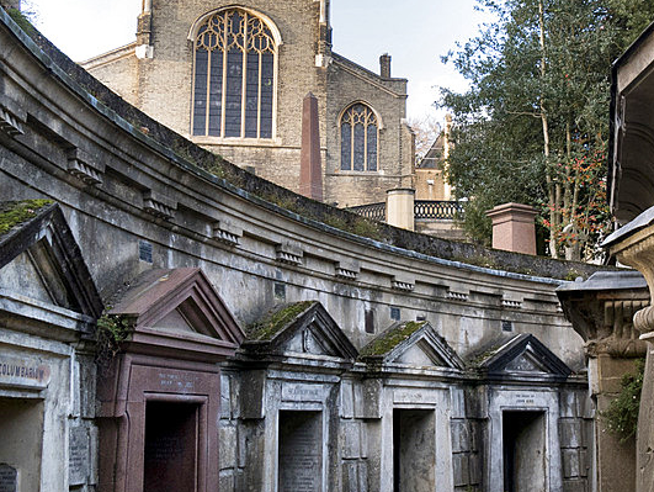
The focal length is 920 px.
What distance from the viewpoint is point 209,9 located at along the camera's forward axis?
37.2 meters

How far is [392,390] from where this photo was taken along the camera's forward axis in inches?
501

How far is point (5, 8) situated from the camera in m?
6.64

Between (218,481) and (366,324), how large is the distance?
413cm

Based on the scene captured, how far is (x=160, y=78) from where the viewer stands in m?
36.9

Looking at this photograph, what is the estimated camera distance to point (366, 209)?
1296 inches

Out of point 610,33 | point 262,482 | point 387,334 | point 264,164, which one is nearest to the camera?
point 262,482

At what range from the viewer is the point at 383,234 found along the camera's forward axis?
13.3 metres

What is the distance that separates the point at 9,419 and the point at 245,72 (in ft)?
105

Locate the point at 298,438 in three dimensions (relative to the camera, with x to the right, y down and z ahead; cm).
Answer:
(-33, 234, 1128)

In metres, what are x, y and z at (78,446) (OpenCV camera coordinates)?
(-1.89, 1.54, 7.29)

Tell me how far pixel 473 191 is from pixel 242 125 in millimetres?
15052

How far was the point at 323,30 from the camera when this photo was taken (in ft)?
123

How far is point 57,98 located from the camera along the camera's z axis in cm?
680

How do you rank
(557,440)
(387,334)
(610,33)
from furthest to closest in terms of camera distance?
(610,33) > (557,440) > (387,334)

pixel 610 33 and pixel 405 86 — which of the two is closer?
pixel 610 33

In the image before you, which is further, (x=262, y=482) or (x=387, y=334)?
(x=387, y=334)

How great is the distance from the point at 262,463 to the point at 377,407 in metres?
2.75

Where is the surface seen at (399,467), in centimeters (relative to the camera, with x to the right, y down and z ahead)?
(111, 337, 1390)

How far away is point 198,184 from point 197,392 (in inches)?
78.2

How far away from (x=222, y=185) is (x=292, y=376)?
101 inches

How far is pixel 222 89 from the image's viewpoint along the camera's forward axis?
37.4 m

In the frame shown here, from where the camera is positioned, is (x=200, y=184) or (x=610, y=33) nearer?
(x=200, y=184)
